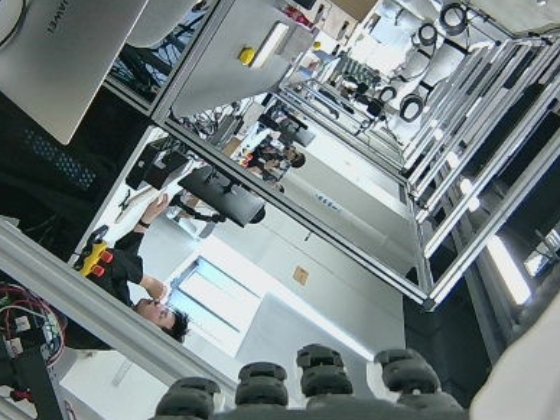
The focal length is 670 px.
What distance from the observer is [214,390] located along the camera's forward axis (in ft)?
0.62

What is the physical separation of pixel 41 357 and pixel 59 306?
0.225 ft

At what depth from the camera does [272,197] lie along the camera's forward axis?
2421 mm

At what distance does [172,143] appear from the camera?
257.5 cm

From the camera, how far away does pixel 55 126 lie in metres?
0.96

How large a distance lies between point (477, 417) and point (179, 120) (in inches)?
101.10

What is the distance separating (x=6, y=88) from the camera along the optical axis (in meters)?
1.00

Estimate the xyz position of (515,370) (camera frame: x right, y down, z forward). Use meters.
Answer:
(0.034, 0.023, 0.097)

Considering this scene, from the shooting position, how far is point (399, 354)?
0.680ft

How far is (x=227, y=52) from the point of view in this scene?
2.63 meters

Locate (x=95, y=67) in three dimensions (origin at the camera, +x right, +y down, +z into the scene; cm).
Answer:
(-25.5, -19.8, 92.4)

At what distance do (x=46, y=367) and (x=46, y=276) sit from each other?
0.11 m

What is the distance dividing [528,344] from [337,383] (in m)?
0.11

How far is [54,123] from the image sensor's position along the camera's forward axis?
961mm

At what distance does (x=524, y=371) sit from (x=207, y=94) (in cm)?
271.0

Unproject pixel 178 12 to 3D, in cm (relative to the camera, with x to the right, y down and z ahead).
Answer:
(-20.9, -40.7, 137.5)

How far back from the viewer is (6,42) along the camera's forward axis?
983 millimetres
